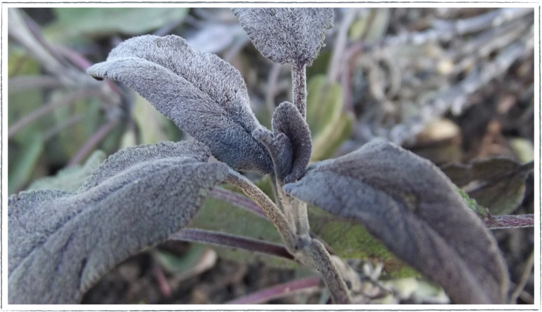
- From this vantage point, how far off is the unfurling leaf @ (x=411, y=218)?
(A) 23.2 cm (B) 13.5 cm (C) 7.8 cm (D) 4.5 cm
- C
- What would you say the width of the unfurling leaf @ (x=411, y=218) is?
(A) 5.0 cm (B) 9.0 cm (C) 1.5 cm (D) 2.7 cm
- C
